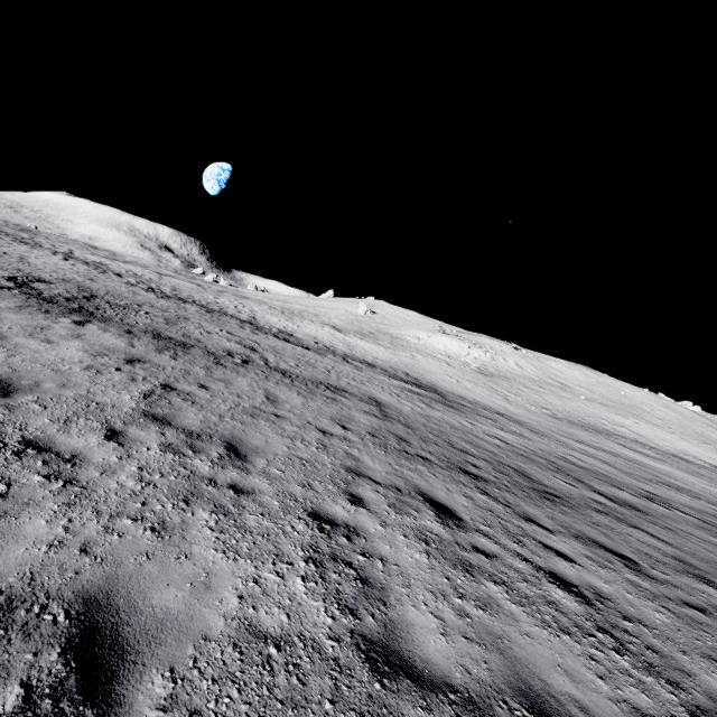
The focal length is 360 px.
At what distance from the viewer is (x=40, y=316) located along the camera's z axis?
11.7 metres

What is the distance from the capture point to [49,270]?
23.3 meters

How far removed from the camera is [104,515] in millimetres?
4082

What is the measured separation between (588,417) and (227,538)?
4129 cm

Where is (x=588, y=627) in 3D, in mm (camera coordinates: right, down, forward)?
(3123, 3655, 4863)

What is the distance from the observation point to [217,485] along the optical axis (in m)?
5.41

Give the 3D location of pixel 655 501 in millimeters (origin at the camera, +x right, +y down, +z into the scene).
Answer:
(11616, 5578, 14000)

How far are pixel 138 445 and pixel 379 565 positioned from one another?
4.21 m

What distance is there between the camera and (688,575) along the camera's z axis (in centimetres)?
778

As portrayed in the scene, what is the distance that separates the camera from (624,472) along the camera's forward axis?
59.8ft

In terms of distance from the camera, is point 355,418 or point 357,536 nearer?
point 357,536

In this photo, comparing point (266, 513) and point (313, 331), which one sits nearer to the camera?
point (266, 513)

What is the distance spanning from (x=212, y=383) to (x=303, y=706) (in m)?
8.84

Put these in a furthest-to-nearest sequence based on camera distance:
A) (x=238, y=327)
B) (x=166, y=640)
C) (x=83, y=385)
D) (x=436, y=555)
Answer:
(x=238, y=327)
(x=83, y=385)
(x=436, y=555)
(x=166, y=640)

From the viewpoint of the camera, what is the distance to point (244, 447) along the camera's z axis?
7.00 m

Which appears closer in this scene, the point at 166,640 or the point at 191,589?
the point at 166,640

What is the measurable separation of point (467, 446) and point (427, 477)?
4976 mm

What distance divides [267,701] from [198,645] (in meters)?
0.72

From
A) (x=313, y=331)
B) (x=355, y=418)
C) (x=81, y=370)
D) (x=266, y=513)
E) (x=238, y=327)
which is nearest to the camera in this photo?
(x=266, y=513)

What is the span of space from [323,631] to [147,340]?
12671 mm

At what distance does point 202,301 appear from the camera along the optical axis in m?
36.7

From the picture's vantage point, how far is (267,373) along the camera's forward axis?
1412 centimetres

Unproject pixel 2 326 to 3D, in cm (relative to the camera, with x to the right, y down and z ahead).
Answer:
(-942, -85, 949)
